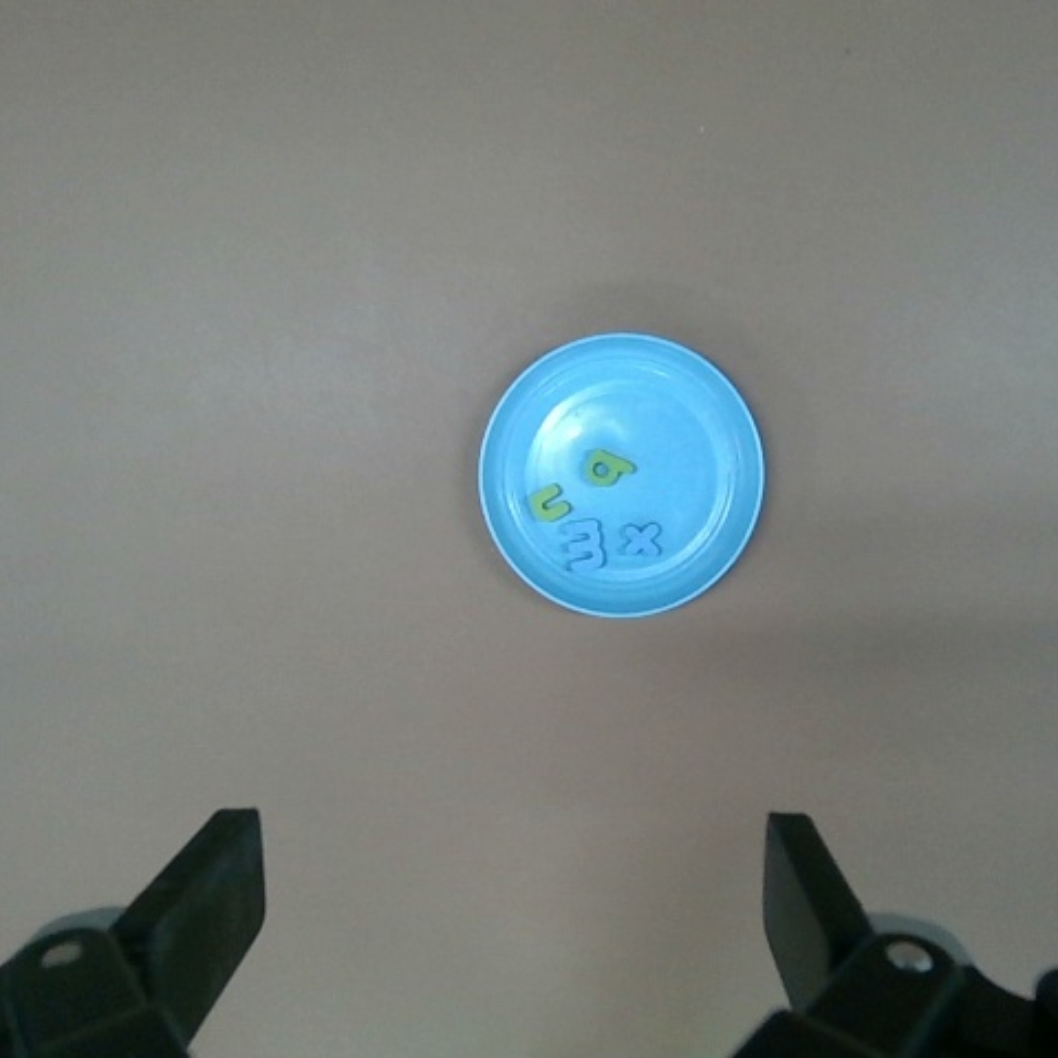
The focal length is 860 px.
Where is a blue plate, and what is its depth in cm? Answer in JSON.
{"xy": [620, 474], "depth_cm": 61.9}
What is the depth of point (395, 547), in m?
0.64
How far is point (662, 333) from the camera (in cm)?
61.0
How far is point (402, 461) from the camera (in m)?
0.63
